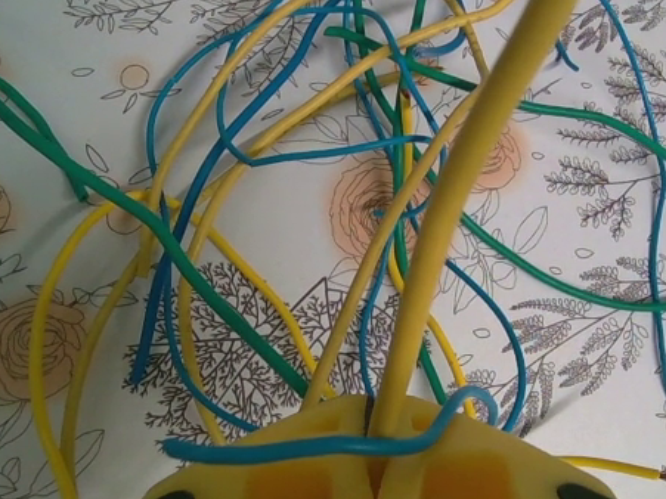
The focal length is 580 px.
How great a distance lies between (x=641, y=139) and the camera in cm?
20.2

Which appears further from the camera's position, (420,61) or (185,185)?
(420,61)

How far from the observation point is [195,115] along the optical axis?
0.557 ft

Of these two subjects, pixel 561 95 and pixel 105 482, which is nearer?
pixel 105 482

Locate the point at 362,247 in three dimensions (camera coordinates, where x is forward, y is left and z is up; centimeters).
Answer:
(17.7, -0.9, 0.1)

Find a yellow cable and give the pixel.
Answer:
[507,109]

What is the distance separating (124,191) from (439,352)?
0.341ft

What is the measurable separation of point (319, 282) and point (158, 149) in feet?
0.20

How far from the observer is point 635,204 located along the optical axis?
0.654ft

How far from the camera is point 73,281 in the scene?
160mm

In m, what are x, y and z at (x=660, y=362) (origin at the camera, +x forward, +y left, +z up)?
(0.189, -0.110, -0.038)

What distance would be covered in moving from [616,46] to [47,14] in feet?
0.65

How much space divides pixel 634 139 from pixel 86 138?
0.612 feet

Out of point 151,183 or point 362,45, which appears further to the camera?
point 362,45

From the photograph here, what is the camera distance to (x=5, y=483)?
0.15m

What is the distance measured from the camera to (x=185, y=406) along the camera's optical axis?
0.16 m

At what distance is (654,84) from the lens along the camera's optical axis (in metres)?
0.21

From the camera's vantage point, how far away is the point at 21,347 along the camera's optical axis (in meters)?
0.15
